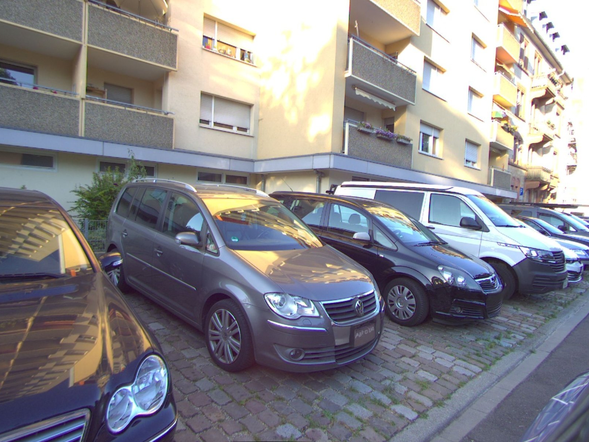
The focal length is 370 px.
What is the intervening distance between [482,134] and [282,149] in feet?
45.2

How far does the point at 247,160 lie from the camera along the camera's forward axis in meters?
14.0

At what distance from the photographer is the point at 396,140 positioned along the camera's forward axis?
1456 cm

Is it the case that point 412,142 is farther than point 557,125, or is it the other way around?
point 557,125

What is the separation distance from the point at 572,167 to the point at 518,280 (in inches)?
1611

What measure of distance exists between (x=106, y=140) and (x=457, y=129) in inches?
646

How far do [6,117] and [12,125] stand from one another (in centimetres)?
23

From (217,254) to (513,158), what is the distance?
28.2 m

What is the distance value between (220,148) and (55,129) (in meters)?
5.64

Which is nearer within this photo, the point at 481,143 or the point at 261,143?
the point at 261,143

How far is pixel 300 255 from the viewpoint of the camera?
3580mm

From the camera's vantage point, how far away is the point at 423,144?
17.4 m

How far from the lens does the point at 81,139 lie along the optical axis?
33.3 feet

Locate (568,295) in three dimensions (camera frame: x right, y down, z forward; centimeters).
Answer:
(536, 140, 757)

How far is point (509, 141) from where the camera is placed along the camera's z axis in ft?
78.7

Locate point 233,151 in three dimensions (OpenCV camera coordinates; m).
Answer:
(-2.42, -2.67, 14.34)

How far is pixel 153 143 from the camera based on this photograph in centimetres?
1183

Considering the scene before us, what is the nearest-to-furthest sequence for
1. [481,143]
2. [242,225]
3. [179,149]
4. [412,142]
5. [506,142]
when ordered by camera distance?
[242,225], [179,149], [412,142], [481,143], [506,142]

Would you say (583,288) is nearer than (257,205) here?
No

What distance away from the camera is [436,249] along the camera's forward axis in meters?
4.96

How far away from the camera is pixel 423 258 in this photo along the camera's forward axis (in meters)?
4.86

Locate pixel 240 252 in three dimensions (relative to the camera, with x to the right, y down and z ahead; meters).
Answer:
(-0.50, 0.28, 3.33)

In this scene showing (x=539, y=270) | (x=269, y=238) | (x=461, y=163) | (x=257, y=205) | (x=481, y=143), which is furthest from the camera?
(x=481, y=143)
